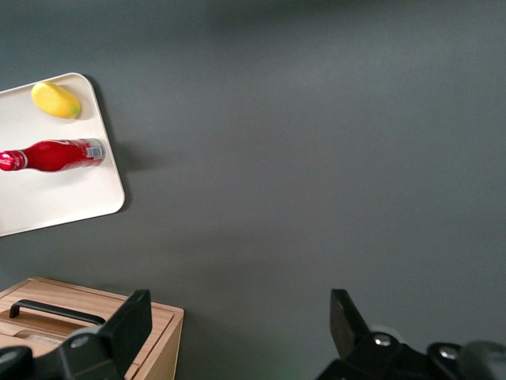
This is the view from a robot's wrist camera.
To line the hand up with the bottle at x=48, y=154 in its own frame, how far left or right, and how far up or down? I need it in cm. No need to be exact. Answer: Left: 30 cm, then up: 7 cm.
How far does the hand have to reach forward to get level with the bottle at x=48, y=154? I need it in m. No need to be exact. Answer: About 0.31 m.
